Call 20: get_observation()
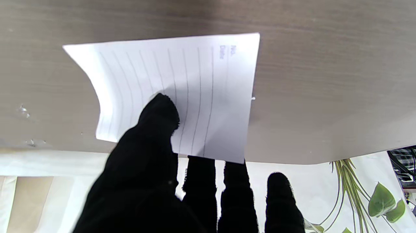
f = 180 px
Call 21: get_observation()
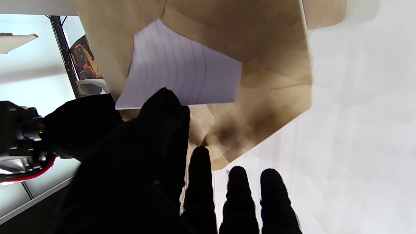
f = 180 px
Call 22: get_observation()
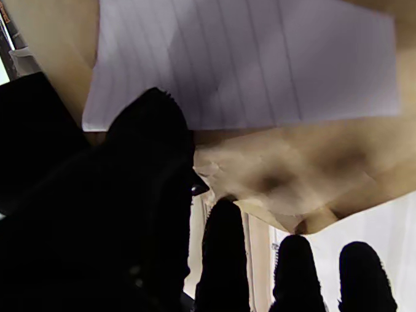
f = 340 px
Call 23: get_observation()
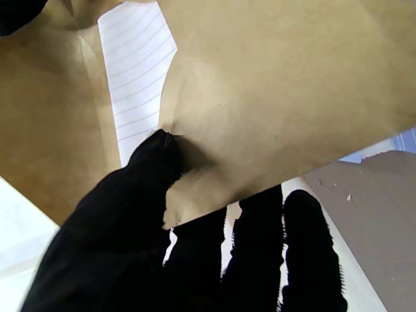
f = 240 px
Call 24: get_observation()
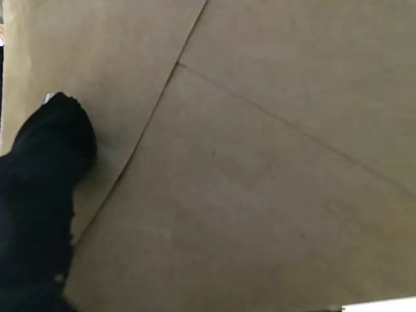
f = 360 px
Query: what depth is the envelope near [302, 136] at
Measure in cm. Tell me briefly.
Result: Somewhere near 10.3 cm.
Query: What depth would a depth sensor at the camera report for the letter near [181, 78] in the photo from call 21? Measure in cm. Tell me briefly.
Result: About 16.0 cm from the camera.
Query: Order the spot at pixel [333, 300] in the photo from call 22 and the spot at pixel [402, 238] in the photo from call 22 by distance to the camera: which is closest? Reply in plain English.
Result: Going with the spot at pixel [402, 238] in the photo from call 22.
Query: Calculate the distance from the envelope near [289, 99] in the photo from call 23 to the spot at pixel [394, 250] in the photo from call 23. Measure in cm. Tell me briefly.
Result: About 33.3 cm, straight-line.
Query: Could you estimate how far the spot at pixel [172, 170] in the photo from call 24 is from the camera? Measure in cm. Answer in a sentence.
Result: Its depth is about 10.1 cm.
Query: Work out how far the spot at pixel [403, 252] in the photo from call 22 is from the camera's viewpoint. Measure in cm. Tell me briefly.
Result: Around 47.9 cm.
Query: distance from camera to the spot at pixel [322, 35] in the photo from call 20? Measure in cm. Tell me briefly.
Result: About 8.3 cm.
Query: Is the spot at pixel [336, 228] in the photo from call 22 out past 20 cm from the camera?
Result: yes
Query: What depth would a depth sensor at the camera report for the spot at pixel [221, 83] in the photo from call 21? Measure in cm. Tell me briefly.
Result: Around 14.5 cm.
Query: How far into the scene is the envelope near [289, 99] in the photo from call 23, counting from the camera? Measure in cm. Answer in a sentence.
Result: I'd say 11.0 cm.
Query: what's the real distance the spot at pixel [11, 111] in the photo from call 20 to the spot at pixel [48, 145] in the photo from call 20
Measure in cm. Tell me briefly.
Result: 21.8 cm or so.
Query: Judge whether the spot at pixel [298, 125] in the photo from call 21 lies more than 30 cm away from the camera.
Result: yes
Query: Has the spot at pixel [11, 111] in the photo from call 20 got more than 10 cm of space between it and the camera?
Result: yes
